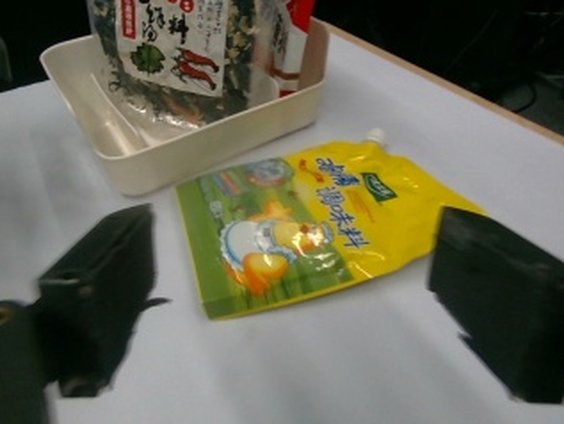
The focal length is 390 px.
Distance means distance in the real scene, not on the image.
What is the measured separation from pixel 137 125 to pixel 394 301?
28.5cm

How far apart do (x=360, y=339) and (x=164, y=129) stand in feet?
0.846

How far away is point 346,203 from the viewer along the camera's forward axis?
0.295 m

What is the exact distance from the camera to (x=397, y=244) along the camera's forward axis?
276mm

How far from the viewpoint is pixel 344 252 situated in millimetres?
267

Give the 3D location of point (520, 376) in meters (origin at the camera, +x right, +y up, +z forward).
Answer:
(0.043, -0.030, 0.073)

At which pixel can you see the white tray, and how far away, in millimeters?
[145, 159], 294 millimeters

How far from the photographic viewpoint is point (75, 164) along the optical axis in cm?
35.6

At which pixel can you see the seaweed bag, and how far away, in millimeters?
(180,52), 315 millimeters

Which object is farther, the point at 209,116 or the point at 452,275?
the point at 209,116

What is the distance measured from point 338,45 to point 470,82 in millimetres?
1210

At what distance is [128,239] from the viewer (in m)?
0.076

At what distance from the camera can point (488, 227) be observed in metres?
0.087

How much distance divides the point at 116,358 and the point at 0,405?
0.029 metres

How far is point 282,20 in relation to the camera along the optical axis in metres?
0.303

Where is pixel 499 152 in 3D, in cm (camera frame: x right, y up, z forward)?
(19.9, 5.5, 36.9)

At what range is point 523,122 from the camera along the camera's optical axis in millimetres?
417

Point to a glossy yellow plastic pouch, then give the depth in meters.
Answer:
(322, 230), 0.276 meters

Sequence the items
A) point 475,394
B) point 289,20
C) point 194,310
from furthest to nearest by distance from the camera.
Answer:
point 289,20 > point 194,310 > point 475,394

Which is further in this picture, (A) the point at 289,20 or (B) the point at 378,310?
(A) the point at 289,20
